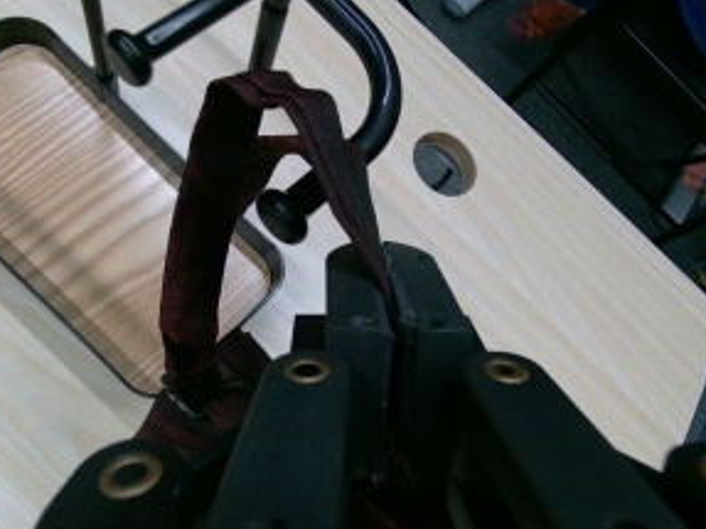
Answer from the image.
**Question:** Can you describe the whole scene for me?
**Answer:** A dark gripper holds a dark reddish strap above a pale wooden table. A wood-bottomed tray with a dark rim and a stand with black, knob-ended arms are on the table. Dark carpet and part of someone's footwear can be seen past the table's edge.

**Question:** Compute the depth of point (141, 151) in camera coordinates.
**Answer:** 293 millimetres.

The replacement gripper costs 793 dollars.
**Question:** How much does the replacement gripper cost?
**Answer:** 793 dollars

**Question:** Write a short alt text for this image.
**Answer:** A robot gripper holds a dark reddish strap near a black-armed stand on a light wooden table.

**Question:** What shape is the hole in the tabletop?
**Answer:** Round

